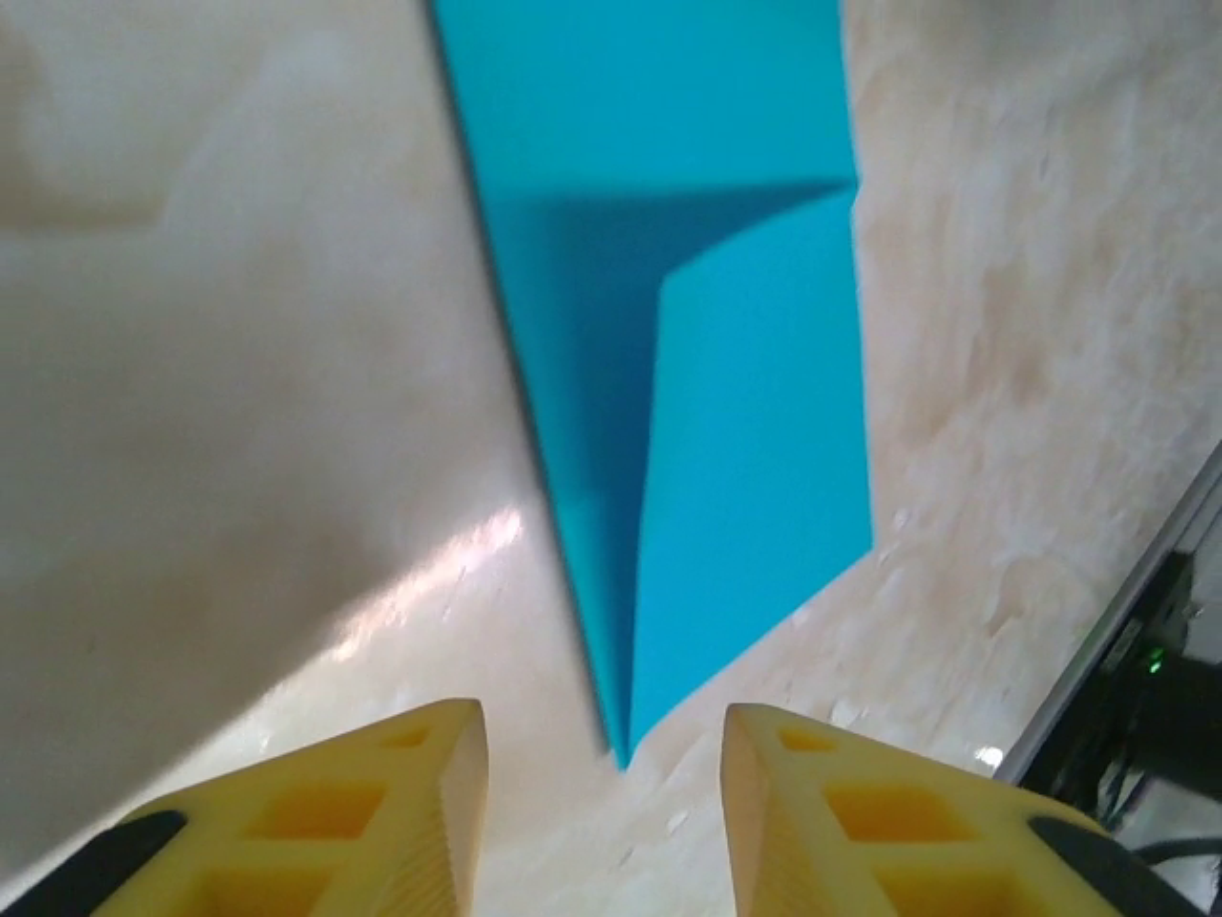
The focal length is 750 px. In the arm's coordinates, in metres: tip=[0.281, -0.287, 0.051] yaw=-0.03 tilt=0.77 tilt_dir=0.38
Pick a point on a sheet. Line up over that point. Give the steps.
Sheet: pixel (688, 383)
Going straight down, the gripper lands at: (454, 649)
Error right in the picture: about 0.051 m
Error up in the picture: about 0.042 m
Picture right, in the arm's axes = (cos(yaw), sin(yaw)) = (cos(-0.03), sin(-0.03)) = (1.000, -0.030)
Picture up, in the arm's axes = (-sin(yaw), cos(yaw)) = (0.030, 1.000)
Move = error right * picture right + error up * picture up = 0.051 * (1.000, -0.030) + 0.042 * (0.030, 1.000) = (0.052, 0.040) m
Goal = tip + move = (0.281, -0.287) + (0.052, 0.040) = (0.333, -0.247) m
Distance to move = sqrt(0.052^2 + 0.040^2) = 0.066 m
Lined up to begin with (within 0.02 m)? 0.066 >= 0.02, so no
